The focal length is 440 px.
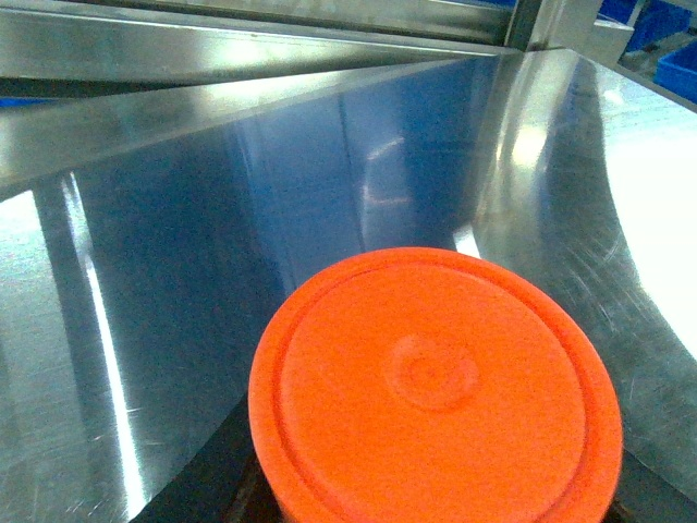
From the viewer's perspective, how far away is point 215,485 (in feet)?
0.198

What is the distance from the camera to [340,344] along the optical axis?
6.4 cm

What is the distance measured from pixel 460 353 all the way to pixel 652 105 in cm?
42.9

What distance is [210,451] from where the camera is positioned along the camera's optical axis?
2.58 inches

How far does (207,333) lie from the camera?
19.7 cm

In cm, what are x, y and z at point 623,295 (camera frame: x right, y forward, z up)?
(13.3, 21.5, -1.2)

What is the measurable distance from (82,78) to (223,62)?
0.339 ft

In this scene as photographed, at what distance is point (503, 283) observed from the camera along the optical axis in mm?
69

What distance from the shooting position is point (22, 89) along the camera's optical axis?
0.992 ft

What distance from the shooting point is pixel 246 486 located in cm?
6.0

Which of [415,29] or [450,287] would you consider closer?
[450,287]

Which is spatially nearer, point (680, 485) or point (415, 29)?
point (680, 485)

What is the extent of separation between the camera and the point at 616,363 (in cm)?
17.7

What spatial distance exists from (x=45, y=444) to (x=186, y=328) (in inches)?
2.56

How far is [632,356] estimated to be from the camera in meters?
0.190

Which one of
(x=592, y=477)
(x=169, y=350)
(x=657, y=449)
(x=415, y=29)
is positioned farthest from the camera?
(x=415, y=29)

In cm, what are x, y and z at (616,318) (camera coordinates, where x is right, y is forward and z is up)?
(12.4, 20.7, -2.2)

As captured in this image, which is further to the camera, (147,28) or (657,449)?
(147,28)

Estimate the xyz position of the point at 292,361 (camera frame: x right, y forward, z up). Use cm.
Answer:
(-0.9, 6.4, -1.3)

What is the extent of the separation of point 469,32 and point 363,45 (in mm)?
128

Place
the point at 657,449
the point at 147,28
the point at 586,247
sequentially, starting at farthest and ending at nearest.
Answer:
the point at 147,28
the point at 586,247
the point at 657,449

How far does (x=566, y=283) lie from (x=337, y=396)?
0.171 m
